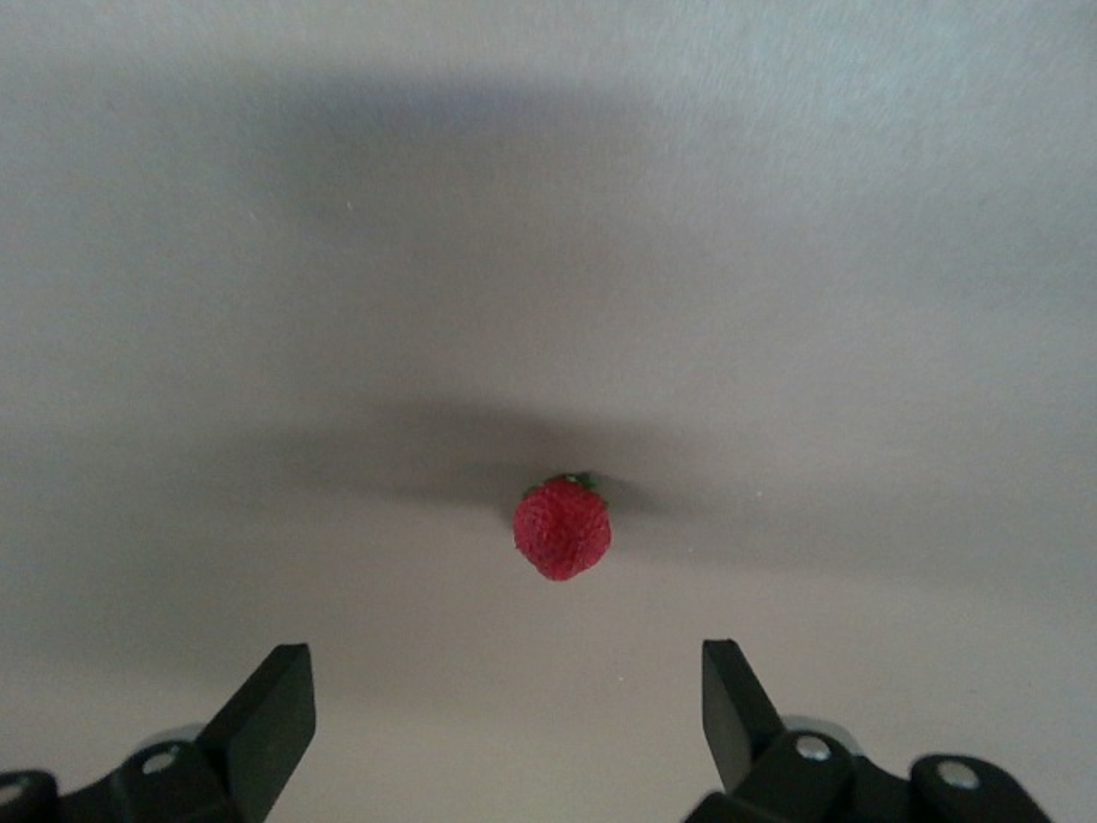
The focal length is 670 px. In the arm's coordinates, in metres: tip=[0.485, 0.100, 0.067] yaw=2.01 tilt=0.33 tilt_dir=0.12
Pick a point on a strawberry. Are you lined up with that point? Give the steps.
Strawberry: at (561, 518)
Where the gripper would land: (532, 540)
Offset right in the picture ~ 0.009 m
Offset up in the picture ~ 0.006 m
Picture right, in the arm's axes = (cos(yaw), sin(yaw)) = (cos(2.01), sin(2.01)) = (-0.425, 0.905)
Picture up, in the arm's axes = (-sin(yaw), cos(yaw)) = (-0.905, -0.425)
Move = offset right * picture right + offset up * picture up = 0.009 * (-0.425, 0.905) + 0.006 * (-0.905, -0.425) = (-0.009, 0.006) m
New position = tip + move = (0.485, 0.100) + (-0.009, 0.006) = (0.476, 0.106) m
Distance to move = sqrt((-0.009)**2 + 0.006**2) = 0.011 m
Lined up (within 0.02 m)? 0.011 < 0.02, so yes
